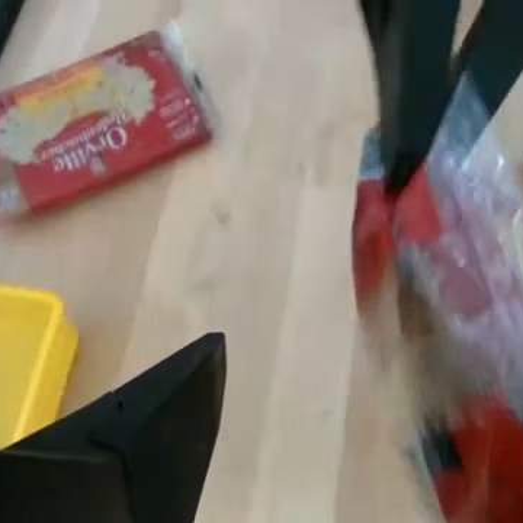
When packing items in order from the camera's right side to its left side, would the gripper be packed before the red popcorn packet at pixel <61, 135>?
=> yes
If the next step is backing off from the red popcorn packet at pixel <61, 135>, which way, left or right in the camera image, should the gripper head?
=> right
